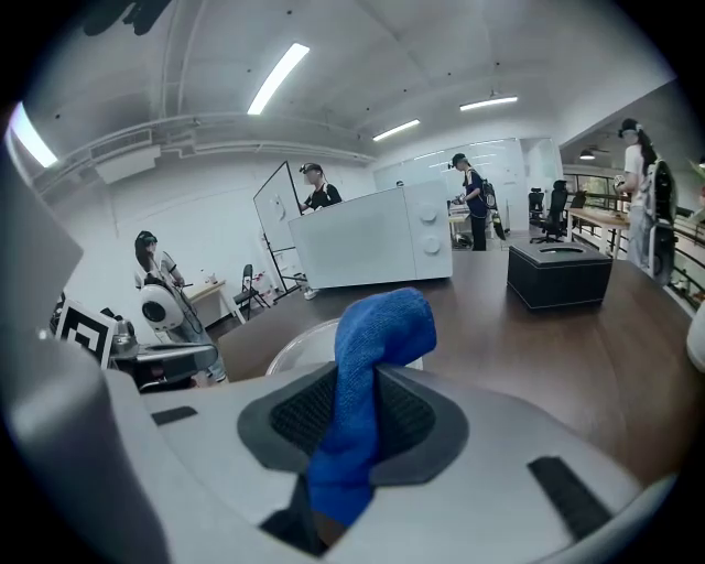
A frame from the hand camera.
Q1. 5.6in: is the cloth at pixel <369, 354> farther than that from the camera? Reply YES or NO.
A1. NO

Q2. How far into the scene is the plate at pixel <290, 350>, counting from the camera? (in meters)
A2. about 0.30m

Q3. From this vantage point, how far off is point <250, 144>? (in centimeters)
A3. about 216cm

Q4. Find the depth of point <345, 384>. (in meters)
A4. about 0.09m

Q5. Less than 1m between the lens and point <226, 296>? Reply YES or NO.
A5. NO

